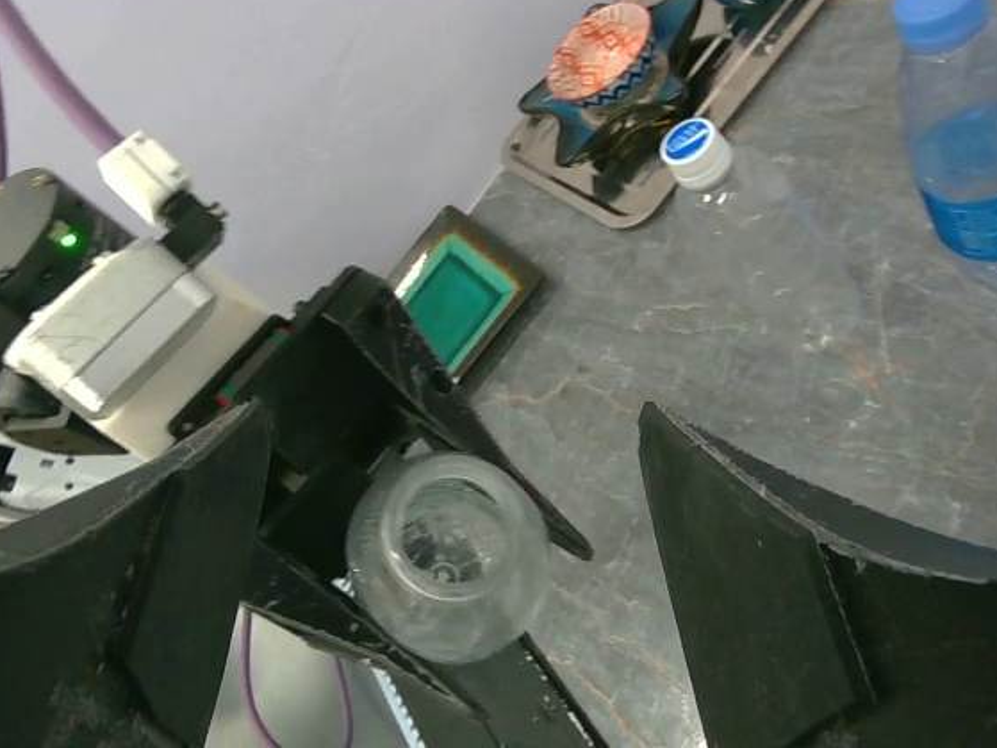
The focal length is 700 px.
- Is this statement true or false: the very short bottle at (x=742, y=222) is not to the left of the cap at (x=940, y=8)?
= false
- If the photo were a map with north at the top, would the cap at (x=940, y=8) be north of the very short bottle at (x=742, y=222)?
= yes
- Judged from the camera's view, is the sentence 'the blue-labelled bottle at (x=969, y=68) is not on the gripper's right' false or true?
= false
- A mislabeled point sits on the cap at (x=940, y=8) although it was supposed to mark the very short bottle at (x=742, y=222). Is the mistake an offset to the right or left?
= right
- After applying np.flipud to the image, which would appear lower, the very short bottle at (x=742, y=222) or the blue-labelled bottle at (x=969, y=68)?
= the blue-labelled bottle
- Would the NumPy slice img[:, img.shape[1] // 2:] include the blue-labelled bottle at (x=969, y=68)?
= yes
